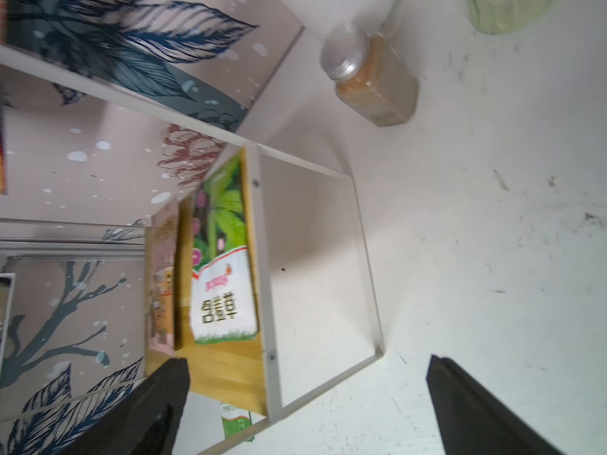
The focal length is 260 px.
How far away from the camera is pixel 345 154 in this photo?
1.142ft

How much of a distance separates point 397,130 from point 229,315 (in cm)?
25.9

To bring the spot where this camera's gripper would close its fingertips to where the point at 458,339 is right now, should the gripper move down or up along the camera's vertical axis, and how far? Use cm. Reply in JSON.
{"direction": "down", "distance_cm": 4.9}

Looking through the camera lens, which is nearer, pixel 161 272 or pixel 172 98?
pixel 161 272

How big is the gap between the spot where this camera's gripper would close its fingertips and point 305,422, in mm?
338

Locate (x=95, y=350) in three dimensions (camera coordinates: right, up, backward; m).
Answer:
(-0.577, -0.318, -0.719)

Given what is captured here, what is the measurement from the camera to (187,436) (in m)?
0.603

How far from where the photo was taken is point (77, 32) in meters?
0.397

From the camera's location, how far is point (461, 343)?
239mm

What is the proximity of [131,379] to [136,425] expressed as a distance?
877mm

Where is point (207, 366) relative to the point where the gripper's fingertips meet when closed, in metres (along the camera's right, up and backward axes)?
(-0.090, -0.069, -0.142)

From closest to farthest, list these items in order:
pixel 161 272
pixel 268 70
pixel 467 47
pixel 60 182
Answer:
pixel 467 47, pixel 161 272, pixel 268 70, pixel 60 182

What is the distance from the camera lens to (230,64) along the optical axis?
0.497 meters

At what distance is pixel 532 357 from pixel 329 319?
20.7 centimetres

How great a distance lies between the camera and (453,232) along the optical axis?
0.821 feet

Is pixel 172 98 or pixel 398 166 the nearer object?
pixel 398 166

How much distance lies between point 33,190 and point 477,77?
0.867 meters

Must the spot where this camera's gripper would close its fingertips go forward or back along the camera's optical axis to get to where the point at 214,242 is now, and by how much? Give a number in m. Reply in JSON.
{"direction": "forward", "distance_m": 0.139}

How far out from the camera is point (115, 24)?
0.403 m

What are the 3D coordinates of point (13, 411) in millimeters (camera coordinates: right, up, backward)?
(-651, -384, -585)

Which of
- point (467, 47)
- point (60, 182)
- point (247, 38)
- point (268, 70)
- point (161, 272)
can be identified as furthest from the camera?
point (60, 182)

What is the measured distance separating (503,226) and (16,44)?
0.679 meters

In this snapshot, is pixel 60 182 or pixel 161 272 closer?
pixel 161 272

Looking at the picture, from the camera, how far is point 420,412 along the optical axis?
0.849ft

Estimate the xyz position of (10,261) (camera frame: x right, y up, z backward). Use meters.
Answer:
(-0.761, -0.082, -0.674)

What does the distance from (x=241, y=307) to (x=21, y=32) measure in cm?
52.0

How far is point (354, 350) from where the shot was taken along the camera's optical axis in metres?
0.317
